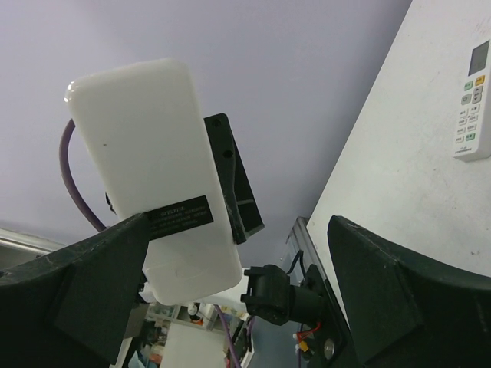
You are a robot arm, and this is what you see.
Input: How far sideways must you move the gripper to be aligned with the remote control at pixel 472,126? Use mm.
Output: 257 mm to the right, more or less.
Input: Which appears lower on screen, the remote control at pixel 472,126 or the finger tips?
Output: In the picture, the finger tips appear lower than the remote control at pixel 472,126.
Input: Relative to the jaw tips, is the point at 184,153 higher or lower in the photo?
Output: The point at 184,153 is higher in the photo.
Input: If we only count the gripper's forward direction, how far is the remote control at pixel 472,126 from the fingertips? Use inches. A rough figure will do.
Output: The remote control at pixel 472,126: 7 in.
